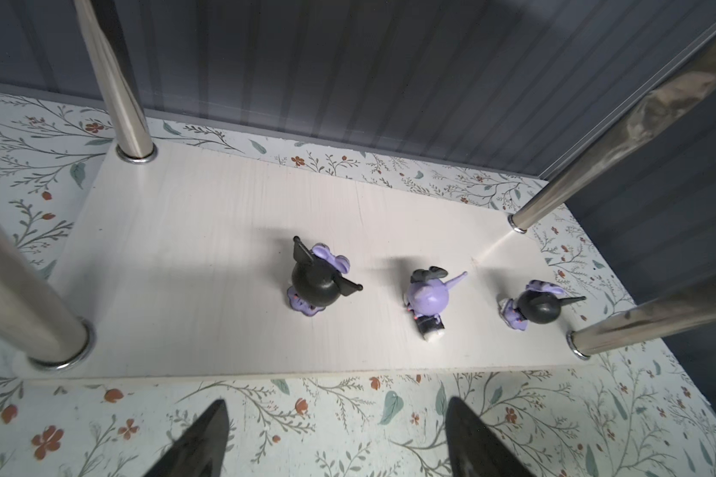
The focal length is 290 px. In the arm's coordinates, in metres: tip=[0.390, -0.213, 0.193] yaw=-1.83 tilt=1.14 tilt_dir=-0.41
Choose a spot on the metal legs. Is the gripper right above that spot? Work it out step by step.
Metal legs: at (116, 81)
Where the gripper would land: (261, 456)
Error right in the image ≈ -0.146 m
Error up in the image ≈ 0.192 m
Image right, in the arm's axes = (cos(yaw), sin(yaw)) = (cos(-1.83), sin(-1.83)) = (-0.256, -0.967)
Image up, in the arm's axes = (-sin(yaw), cos(yaw)) = (0.967, -0.256)
Move = error right · image right + error up · image up = -0.146 · (-0.256, -0.967) + 0.192 · (0.967, -0.256) = (0.223, 0.092) m
New position = tip + move = (0.390, -0.213) + (0.223, 0.092) = (0.613, -0.121) m
Length of the move = √(0.223² + 0.092²) = 0.241 m
Lined up (within 0.02 m)? 0.241 ≥ 0.02, so no
